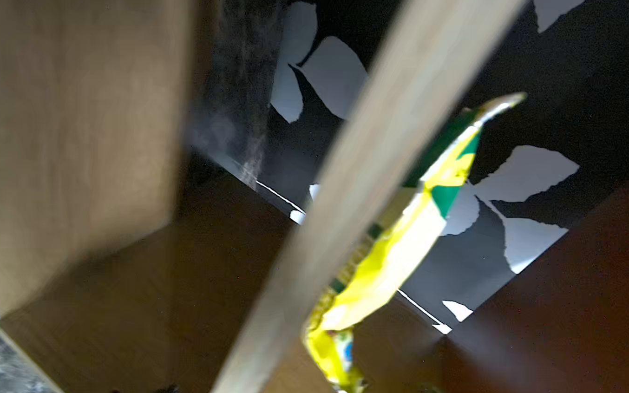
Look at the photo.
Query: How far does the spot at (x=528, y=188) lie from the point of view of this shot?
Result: Around 0.332 meters.
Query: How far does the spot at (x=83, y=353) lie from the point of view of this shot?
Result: Around 0.181 meters.
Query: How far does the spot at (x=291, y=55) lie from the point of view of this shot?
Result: Around 0.370 meters.
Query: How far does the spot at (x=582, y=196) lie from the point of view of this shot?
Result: Around 0.312 meters.
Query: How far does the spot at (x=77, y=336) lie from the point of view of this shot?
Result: Around 0.187 meters.
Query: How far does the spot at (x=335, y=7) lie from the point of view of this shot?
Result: Around 0.323 meters.
